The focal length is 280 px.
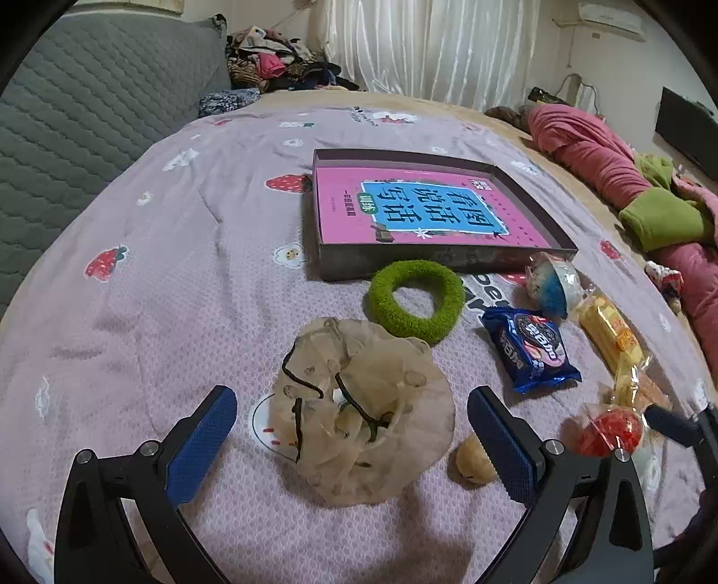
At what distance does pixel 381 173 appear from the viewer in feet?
1.210

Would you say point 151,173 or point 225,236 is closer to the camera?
point 225,236

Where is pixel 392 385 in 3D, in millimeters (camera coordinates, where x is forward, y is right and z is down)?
(120, 17, 35)

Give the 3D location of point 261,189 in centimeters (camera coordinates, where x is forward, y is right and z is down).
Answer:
(31.9, -12.0, -15.2)

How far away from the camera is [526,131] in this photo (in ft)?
3.713

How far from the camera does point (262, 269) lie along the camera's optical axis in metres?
0.225

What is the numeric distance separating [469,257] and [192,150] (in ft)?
1.751

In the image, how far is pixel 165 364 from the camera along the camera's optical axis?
153mm

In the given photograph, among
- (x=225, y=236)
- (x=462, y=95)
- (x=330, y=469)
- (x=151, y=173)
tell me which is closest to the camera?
(x=330, y=469)

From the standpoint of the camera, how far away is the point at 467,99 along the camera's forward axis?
204.3 cm

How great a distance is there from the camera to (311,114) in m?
0.602

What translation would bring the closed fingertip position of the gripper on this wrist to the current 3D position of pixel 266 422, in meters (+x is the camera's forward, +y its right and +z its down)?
(0.009, -0.049, 0.029)

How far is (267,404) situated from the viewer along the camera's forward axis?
0.146 m

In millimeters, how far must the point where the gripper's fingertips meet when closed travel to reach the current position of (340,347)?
18

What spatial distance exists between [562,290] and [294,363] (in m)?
0.207

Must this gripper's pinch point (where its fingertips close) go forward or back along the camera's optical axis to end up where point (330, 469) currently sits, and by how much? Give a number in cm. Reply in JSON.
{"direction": "back", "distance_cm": 2.5}

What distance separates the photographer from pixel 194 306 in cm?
18.8

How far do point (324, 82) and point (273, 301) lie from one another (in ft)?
6.296

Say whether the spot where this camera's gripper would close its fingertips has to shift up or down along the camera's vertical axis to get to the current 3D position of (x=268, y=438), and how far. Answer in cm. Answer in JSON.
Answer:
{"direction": "down", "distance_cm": 3.6}

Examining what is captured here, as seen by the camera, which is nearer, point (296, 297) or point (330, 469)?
point (330, 469)

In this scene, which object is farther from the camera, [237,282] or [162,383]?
[237,282]

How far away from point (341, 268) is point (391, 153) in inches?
10.00

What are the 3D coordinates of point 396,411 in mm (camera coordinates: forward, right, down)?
(118, 18, 47)

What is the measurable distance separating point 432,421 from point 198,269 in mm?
217

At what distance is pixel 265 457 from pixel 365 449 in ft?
0.190

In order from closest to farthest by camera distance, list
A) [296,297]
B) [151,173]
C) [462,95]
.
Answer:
[296,297]
[151,173]
[462,95]

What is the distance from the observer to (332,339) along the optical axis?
144 millimetres
